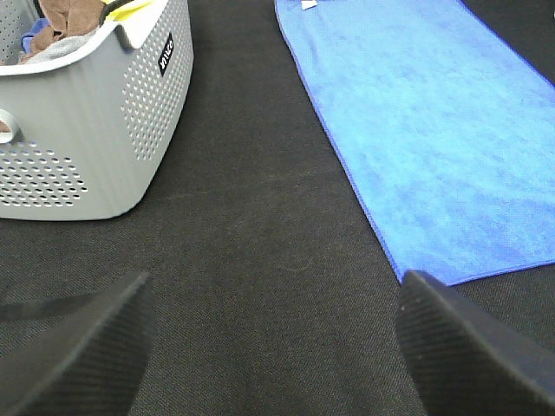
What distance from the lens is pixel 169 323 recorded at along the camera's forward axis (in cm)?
36.6

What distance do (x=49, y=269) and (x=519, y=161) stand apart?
0.512m

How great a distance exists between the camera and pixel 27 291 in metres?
0.384

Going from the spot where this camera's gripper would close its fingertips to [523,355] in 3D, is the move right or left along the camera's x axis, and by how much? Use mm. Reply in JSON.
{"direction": "right", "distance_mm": 44}

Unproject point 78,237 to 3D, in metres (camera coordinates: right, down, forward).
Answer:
(-0.194, 0.047, 0.423)

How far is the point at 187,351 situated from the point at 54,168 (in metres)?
0.191

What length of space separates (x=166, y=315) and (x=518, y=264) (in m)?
0.328

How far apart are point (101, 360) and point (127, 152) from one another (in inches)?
13.04

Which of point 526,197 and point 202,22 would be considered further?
point 202,22

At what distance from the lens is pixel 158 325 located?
36.5cm

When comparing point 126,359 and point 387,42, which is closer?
point 126,359

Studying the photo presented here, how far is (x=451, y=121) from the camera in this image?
54.5 centimetres

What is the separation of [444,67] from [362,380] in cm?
46.7

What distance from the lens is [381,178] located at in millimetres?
481

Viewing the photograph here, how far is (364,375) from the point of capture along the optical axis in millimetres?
340

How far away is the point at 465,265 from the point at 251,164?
246 millimetres

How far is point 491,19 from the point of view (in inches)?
28.13

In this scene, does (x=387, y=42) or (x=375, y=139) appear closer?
(x=375, y=139)

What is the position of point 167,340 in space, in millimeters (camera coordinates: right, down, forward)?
(-90, 125, 357)

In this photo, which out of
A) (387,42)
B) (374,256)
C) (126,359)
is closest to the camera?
(126,359)

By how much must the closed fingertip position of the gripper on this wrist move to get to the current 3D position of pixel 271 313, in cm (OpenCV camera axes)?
(-0.3, 7.7, 25.3)

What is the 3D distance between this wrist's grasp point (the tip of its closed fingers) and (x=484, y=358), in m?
0.057

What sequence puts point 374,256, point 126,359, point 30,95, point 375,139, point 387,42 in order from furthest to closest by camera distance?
point 387,42
point 375,139
point 374,256
point 30,95
point 126,359

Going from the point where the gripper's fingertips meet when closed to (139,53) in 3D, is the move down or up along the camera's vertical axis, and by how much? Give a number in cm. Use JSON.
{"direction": "up", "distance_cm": 15.5}

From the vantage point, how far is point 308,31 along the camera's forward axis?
68.2 cm

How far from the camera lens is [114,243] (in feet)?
1.372

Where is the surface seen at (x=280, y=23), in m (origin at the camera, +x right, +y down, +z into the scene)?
(0.007, -0.266, 0.692)
